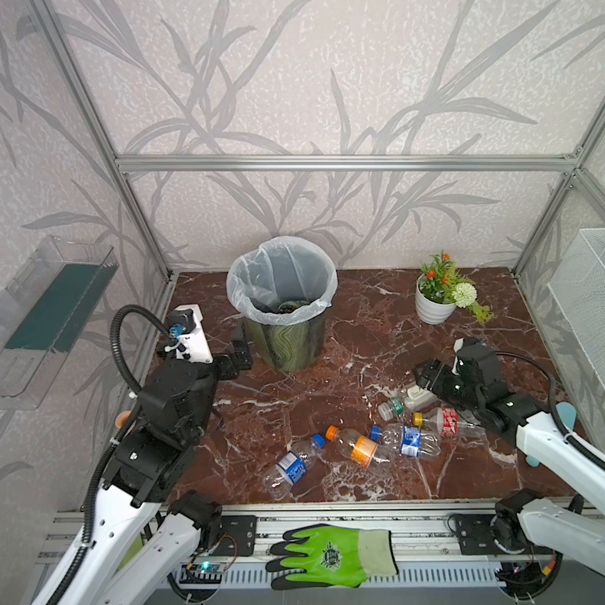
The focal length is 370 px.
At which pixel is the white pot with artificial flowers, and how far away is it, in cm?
(441, 287), 99.5 cm
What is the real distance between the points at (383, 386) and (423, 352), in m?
0.166
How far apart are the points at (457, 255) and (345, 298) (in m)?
0.416
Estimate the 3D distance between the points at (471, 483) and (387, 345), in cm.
39.1
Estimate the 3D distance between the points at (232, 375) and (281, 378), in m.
0.394
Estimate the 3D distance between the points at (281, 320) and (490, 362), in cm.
40.7
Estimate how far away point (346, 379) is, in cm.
98.0
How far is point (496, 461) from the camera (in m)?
0.845
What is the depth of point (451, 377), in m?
0.749
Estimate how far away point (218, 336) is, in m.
1.070
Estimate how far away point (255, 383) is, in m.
0.975
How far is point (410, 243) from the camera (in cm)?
120.4
